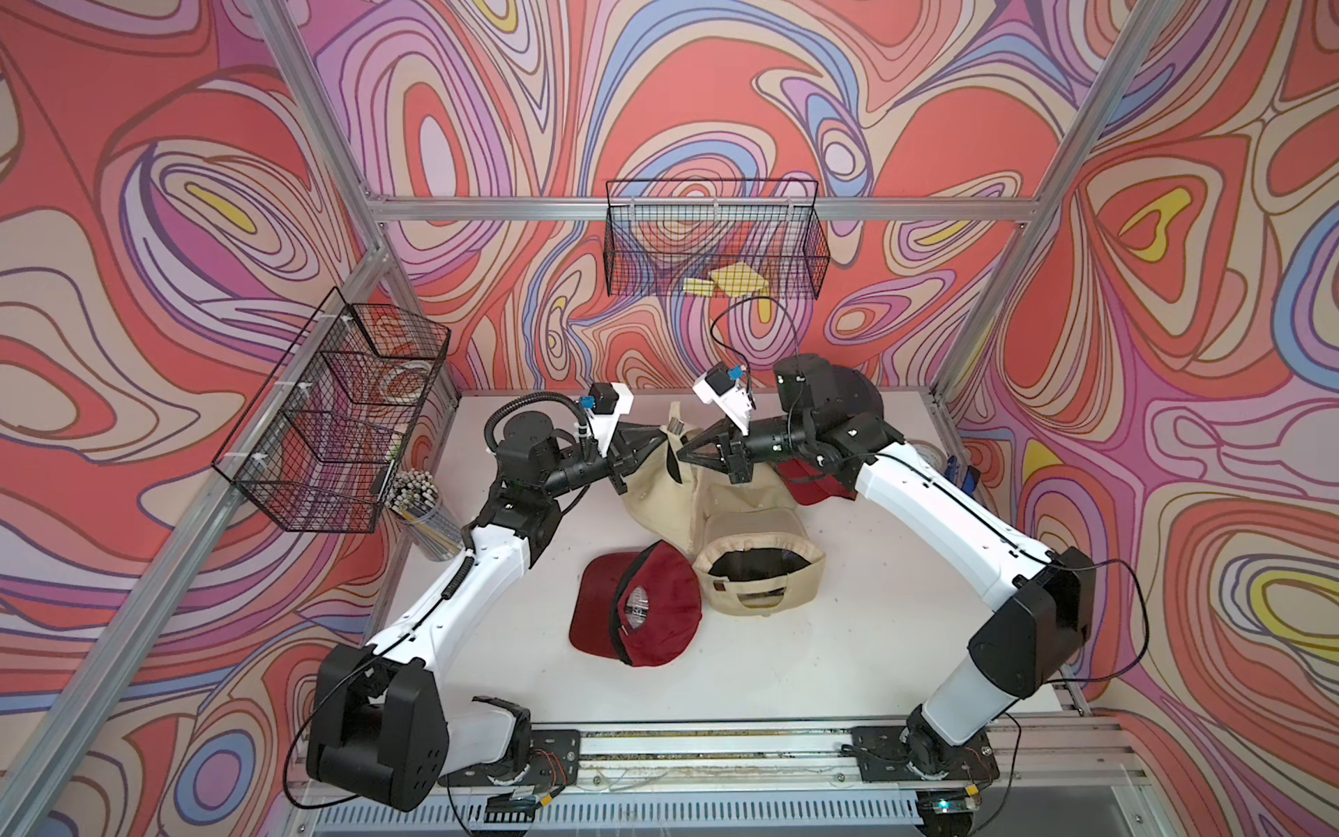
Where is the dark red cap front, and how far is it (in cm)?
(644, 607), 89.0 cm
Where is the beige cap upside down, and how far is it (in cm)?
(749, 563), 89.2 cm
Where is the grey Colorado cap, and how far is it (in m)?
(832, 390), 0.603 m
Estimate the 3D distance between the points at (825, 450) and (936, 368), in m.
0.818
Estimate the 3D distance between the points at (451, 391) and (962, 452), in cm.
121.2
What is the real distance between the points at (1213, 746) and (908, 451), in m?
0.571
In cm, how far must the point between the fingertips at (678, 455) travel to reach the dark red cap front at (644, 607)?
32.8
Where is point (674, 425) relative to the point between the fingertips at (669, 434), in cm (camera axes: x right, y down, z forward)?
0.7, -1.1, -1.4
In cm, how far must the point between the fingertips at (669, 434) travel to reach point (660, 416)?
3.4
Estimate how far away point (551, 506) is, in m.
0.617
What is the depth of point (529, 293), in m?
1.070
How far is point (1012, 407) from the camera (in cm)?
101.2
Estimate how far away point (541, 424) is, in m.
0.599
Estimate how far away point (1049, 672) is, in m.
0.466
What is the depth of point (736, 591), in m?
0.775
